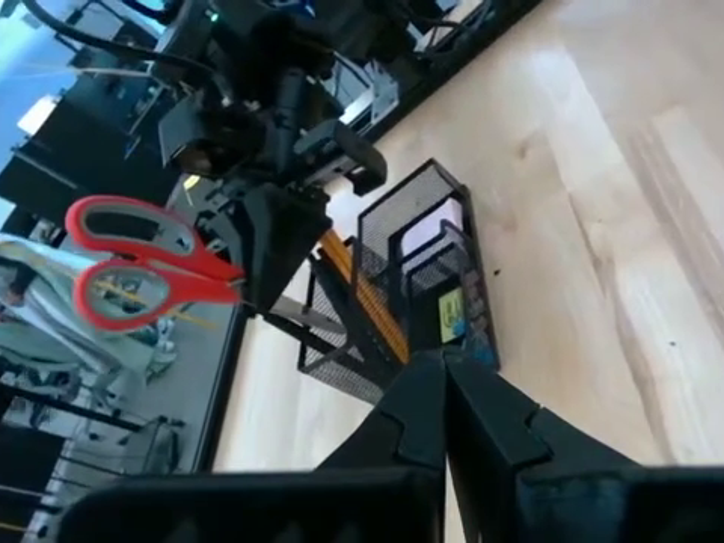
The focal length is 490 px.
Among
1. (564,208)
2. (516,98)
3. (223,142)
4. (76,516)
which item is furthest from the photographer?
(516,98)

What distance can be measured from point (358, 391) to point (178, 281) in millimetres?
160

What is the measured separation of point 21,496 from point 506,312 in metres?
3.17

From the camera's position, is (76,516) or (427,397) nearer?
(76,516)

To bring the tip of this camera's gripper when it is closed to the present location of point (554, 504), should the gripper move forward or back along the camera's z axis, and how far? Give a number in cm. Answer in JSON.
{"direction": "back", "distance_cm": 6.1}

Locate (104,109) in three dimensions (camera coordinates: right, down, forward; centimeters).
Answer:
(-227.4, -143.8, 446.6)

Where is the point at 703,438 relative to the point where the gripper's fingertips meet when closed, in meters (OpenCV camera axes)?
(0.153, 0.062, 0.121)

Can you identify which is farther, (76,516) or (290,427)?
(290,427)

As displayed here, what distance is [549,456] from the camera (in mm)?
59

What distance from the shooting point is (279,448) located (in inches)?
20.10

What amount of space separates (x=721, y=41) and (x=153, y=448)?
3320 mm

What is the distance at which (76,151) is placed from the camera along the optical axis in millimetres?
4481

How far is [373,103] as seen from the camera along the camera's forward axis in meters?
0.72

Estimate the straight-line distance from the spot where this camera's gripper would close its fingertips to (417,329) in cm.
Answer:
29.9

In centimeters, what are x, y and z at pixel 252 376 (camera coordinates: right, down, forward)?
(-14.0, 13.5, 63.7)

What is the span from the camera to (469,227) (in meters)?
0.44

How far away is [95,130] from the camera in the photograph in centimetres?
449.4

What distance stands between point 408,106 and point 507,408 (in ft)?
2.10

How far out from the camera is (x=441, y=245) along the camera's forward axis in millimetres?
422

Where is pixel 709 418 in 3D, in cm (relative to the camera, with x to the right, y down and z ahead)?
(17.4, 7.4, 23.1)

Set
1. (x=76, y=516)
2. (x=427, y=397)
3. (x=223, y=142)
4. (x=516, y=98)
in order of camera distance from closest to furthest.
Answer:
(x=76, y=516), (x=427, y=397), (x=223, y=142), (x=516, y=98)

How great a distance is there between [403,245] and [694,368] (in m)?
0.28

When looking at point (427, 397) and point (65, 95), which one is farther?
point (65, 95)

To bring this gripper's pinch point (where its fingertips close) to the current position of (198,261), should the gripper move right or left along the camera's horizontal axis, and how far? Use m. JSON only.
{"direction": "left", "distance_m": 0.115}

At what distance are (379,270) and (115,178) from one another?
4.90 meters

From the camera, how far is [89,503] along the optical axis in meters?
0.04

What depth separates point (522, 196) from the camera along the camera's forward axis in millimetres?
415
